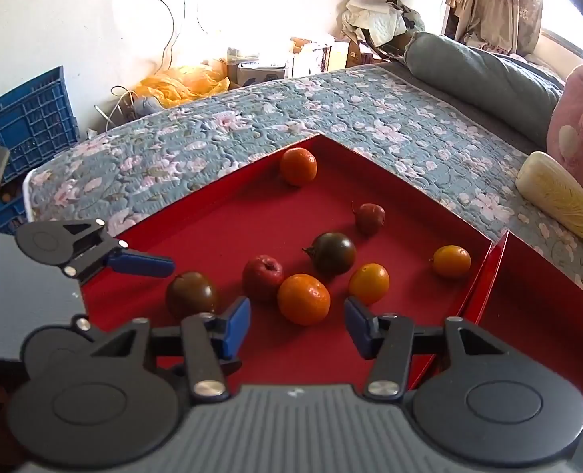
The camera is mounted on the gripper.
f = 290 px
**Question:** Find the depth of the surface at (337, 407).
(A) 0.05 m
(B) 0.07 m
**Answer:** (A) 0.05 m

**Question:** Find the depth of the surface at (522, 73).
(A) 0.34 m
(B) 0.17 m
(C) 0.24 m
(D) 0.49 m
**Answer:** (D) 0.49 m

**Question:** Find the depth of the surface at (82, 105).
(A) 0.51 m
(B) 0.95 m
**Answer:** (B) 0.95 m

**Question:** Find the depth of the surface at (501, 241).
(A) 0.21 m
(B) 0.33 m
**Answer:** (A) 0.21 m

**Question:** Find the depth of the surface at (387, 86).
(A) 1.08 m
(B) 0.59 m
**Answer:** (B) 0.59 m

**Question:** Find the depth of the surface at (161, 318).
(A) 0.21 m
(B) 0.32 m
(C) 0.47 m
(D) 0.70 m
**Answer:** (A) 0.21 m

